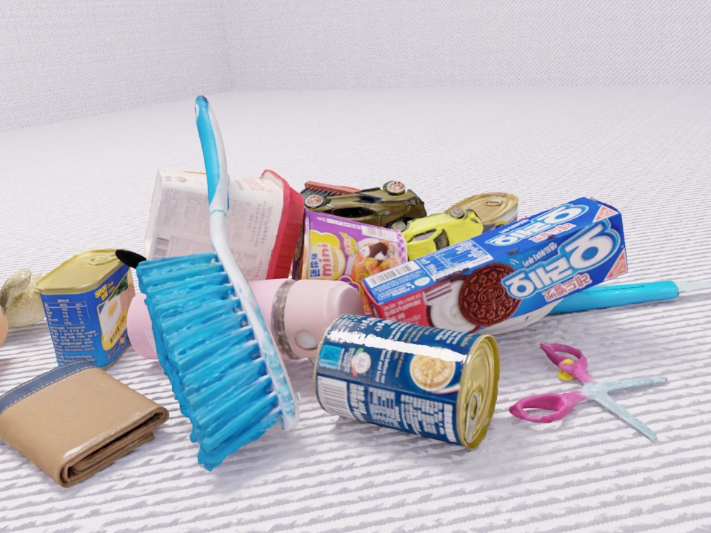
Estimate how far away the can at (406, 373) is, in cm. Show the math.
Edge pixels: (315, 366), (497, 394)
Actual size parallel to the image plane ≈ 12.8 cm
Size in the image = √((497 − 315)² + (394 − 366)²) = 184 px
Focal length ≈ 680 px
Distance from the camera = focal length × actual size ÷ size in the image = 680 × 12.8 ÷ 184 = 47.3 cm
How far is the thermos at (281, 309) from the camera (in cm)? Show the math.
Edge pixels: (127, 314), (364, 314)
Actual size parallel to the image plane ≈ 19.7 cm
Size in the image = 364 − 127 = 237 px
Distance from the camera = focal length × actual size ÷ size in the image = 680 × 19.7 ÷ 237 = 56.5 cm
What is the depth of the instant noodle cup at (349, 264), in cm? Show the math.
Edge pixels: (302, 237), (407, 261)
Actual size parallel to the image plane ≈ 10.2 cm
Size in the image = √((407 − 302)² + (261 − 237)²) = 108 px
Distance from the camera = focal length × actual size ÷ size in the image = 680 × 10.2 ÷ 108 = 64.2 cm
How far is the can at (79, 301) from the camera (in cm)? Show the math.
Edge pixels: (100, 249), (100, 367)
Actual size parallel to the image plane ≈ 10.9 cm
Size in the image = 367 − 249 = 118 px
Distance from the camera = focal length × actual size ÷ size in the image = 680 × 10.9 ÷ 118 = 62.8 cm
